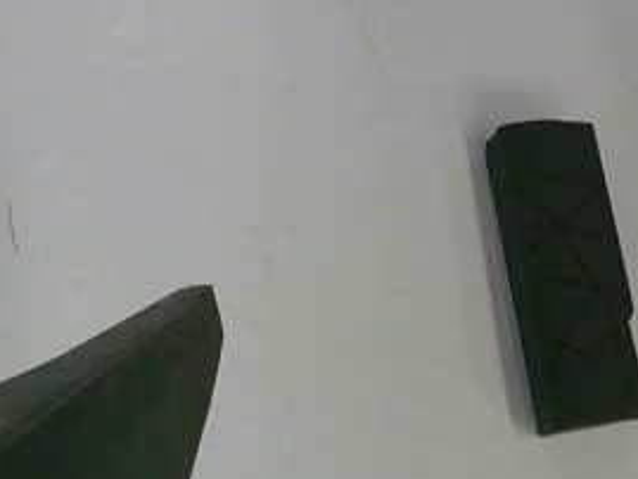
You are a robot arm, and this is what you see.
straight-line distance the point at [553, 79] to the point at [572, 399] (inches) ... 8
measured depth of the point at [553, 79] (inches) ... 21
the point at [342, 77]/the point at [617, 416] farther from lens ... point at [342, 77]
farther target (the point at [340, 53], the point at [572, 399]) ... point at [340, 53]
